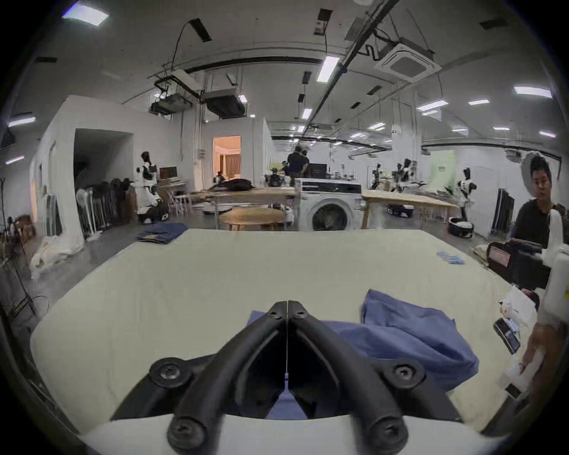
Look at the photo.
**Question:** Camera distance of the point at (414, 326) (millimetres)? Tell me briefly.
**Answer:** Close to 297 millimetres.

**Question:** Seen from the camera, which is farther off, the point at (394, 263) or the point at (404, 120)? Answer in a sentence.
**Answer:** I'd go with the point at (404, 120).

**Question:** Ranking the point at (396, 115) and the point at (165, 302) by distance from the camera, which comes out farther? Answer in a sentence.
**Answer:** My answer is the point at (396, 115).

